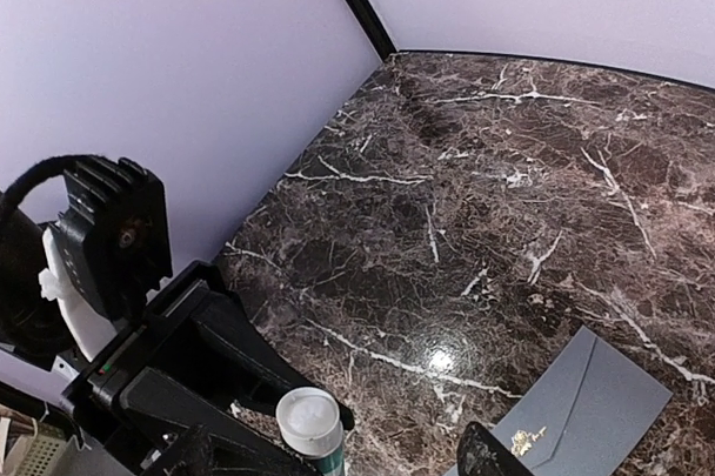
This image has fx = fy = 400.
[request] Straight-line check: does the envelope at x=577, y=422 lie within 24 inches of the fingertips? Reply YES or NO.
[reply] YES
[request] To get to the glue stick at x=309, y=422, which way along the depth axis does the envelope at x=577, y=422 move, closer to the camera or farther from it?
[reply] closer
[request] which way does the envelope at x=577, y=422 need to move to get to the glue stick at x=309, y=422? left or right?
[reply] left
